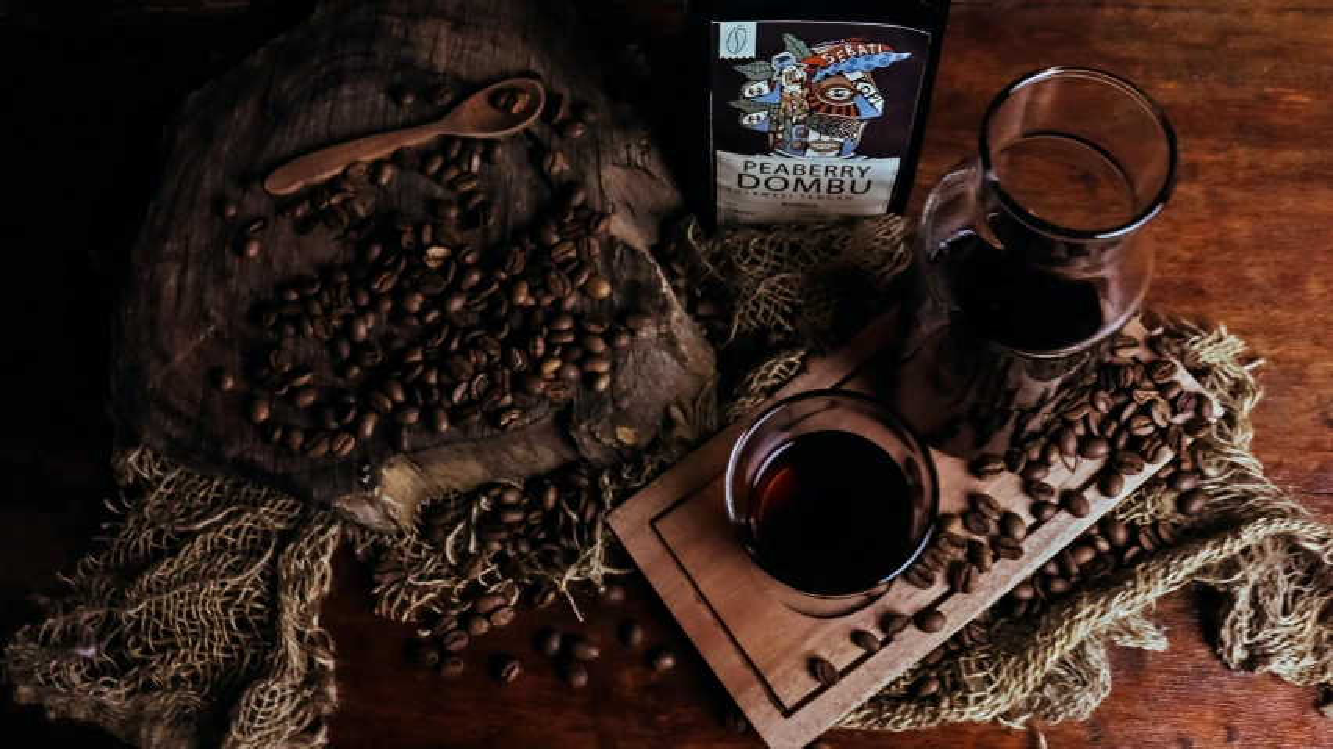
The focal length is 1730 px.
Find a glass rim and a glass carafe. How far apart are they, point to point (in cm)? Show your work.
Glass rim: at (883, 415), depth ≈ 61.4 cm
Glass carafe: at (1031, 255), depth ≈ 56.7 cm
Gap in the image plane ≈ 6.8 cm
Depth gap = 61.4 − 56.7 = 4.7 cm
Distance = √(gap in the image plane² + depth gap²) = √(6.8² + 4.7²) = 8.3 cm
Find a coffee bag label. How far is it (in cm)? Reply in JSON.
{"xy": [811, 118], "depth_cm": 62.8}
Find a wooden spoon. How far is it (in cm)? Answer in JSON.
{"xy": [393, 141], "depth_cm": 64.8}
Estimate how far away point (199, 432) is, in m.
0.644
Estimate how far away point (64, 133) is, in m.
0.754
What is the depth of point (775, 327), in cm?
68.5
